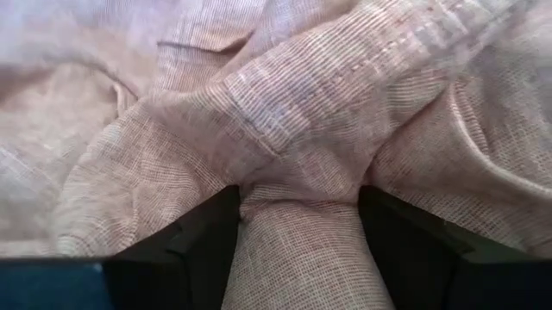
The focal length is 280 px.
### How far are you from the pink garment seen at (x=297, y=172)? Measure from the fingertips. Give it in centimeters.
~2.3 centimeters.

